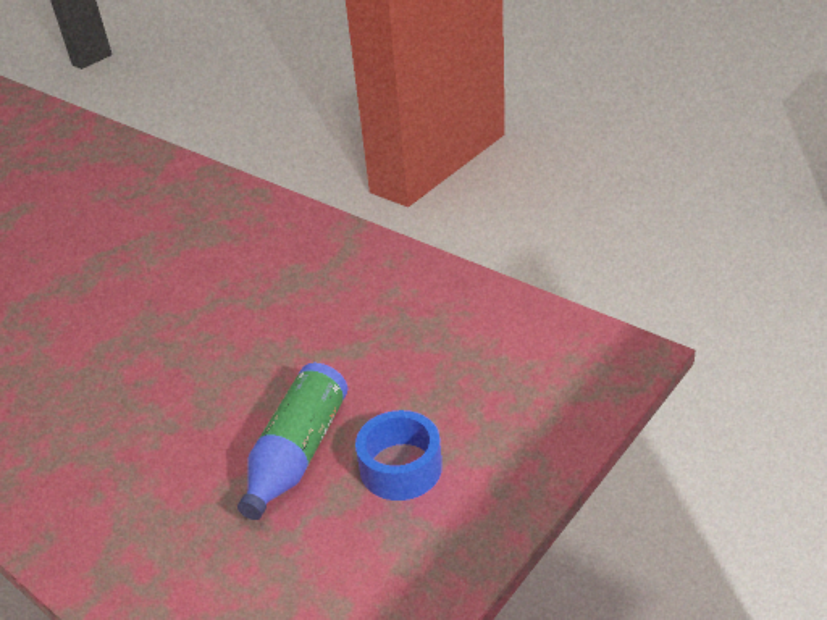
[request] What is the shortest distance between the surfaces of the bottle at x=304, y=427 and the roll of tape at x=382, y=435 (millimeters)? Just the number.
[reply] 49
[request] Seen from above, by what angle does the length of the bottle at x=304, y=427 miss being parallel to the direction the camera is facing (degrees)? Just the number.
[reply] 22
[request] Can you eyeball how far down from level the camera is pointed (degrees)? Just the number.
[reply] 39
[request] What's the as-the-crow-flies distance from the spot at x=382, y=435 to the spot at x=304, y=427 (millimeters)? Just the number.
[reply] 96
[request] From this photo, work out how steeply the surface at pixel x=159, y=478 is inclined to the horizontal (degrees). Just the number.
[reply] 0
